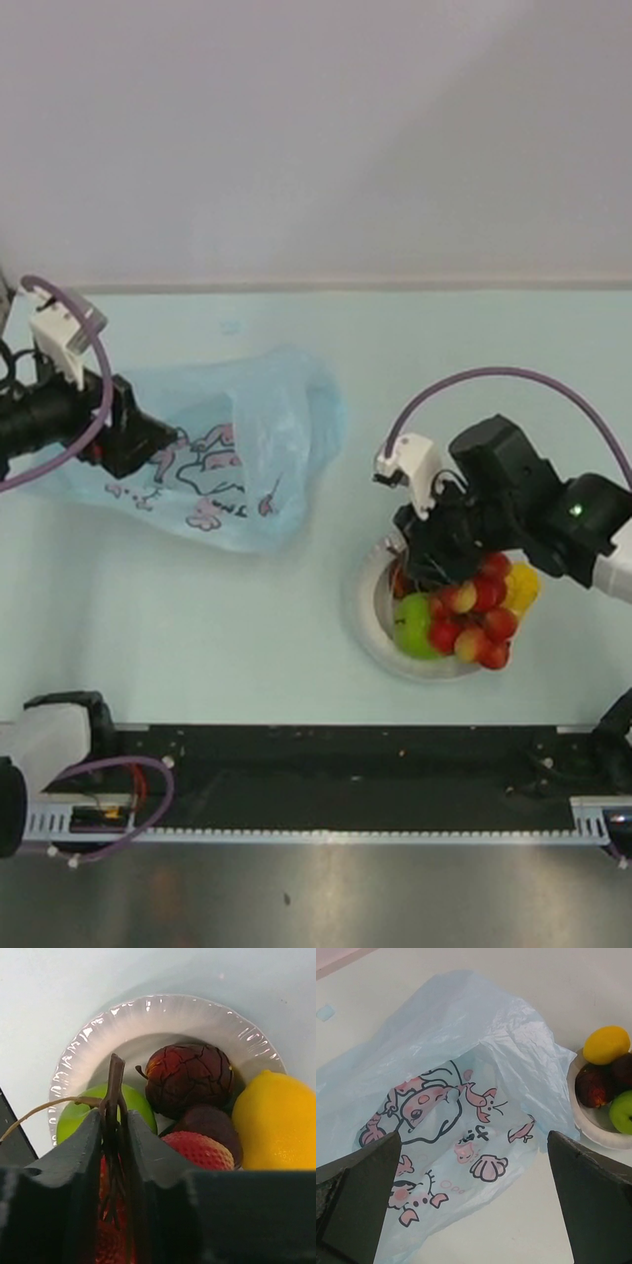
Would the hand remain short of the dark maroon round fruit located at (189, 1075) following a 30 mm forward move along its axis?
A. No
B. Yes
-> B.
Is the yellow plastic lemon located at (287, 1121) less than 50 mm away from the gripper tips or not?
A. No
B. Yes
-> A.
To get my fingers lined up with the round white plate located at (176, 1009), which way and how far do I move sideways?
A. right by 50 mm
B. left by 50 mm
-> A.
